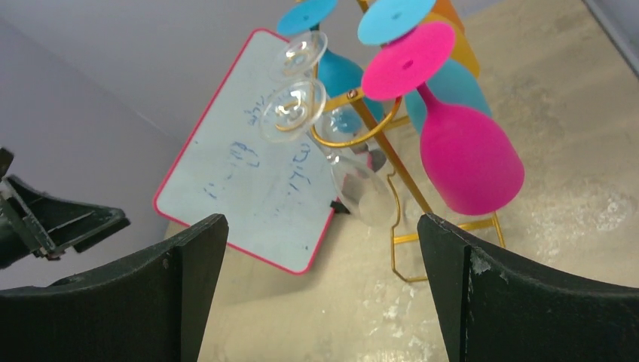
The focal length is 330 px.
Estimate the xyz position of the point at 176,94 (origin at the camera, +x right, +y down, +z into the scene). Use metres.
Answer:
(-0.446, -0.274, 0.974)

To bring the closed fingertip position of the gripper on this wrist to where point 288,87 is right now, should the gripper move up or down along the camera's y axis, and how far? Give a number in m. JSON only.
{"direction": "up", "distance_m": 0.104}

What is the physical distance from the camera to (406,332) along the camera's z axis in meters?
0.472

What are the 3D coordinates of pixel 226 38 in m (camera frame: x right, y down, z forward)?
(-0.247, -0.368, 0.809)

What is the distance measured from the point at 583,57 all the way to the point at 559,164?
8.06 inches

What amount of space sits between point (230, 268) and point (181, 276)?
67.9 cm

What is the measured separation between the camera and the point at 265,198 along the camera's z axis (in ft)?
1.966

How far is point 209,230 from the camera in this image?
0.127 metres

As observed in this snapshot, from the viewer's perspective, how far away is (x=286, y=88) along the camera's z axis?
0.294 metres

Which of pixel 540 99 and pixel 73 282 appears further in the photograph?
pixel 540 99

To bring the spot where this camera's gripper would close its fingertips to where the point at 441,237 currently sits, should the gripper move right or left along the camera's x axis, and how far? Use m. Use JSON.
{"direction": "right", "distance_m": 0.045}

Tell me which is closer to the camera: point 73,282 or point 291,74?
point 73,282

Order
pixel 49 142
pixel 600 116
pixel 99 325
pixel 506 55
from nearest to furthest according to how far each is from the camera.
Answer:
pixel 99 325 < pixel 600 116 < pixel 506 55 < pixel 49 142

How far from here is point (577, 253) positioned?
0.406 meters

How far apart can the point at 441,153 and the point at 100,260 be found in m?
0.914

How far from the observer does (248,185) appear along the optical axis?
597 millimetres

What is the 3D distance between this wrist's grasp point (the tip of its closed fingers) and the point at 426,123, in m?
0.180

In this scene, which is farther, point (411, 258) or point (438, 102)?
point (411, 258)

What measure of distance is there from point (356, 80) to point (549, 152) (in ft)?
1.031

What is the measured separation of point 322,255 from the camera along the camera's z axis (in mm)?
622

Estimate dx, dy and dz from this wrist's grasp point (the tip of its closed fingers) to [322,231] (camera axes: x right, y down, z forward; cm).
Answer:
(-0.4, 7.0, 46.3)

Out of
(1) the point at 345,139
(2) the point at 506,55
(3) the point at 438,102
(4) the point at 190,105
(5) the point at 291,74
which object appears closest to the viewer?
(3) the point at 438,102

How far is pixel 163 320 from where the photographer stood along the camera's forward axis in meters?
0.092

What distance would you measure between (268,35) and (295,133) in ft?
1.581

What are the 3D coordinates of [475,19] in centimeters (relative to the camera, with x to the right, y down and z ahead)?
(32.3, -36.0, 70.1)

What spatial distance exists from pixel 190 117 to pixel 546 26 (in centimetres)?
96.5

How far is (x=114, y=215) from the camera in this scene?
412 millimetres
